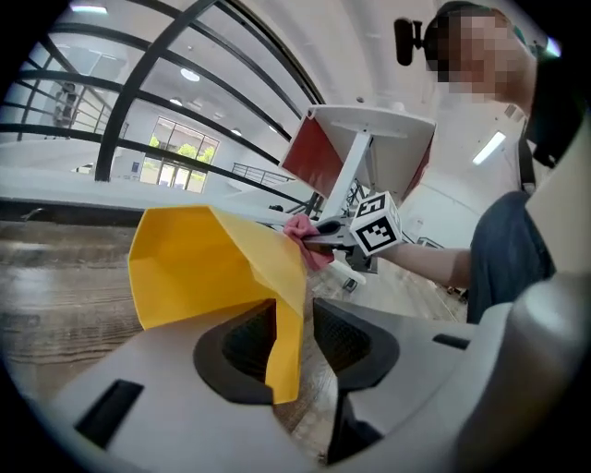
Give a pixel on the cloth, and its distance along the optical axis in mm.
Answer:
(297, 225), 278 mm

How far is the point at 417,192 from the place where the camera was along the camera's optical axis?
3.08m

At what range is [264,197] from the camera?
2794mm

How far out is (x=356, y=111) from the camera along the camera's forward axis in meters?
0.47

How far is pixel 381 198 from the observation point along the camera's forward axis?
207 mm

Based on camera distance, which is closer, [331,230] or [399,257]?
[399,257]

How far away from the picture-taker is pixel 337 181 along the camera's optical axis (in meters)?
0.62

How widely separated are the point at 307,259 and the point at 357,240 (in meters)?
0.14

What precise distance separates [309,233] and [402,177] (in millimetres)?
999

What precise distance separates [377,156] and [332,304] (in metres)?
0.99

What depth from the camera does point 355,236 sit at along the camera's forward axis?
21.1cm

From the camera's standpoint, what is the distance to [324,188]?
1136 millimetres

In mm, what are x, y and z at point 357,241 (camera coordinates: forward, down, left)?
(215, 14, -100)

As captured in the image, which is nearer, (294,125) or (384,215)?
(384,215)

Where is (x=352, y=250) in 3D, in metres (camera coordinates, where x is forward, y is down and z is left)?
(0.251, 0.034, -0.107)

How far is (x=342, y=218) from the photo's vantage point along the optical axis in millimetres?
295

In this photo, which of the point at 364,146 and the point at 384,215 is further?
the point at 364,146

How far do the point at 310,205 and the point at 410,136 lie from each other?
3.265 feet
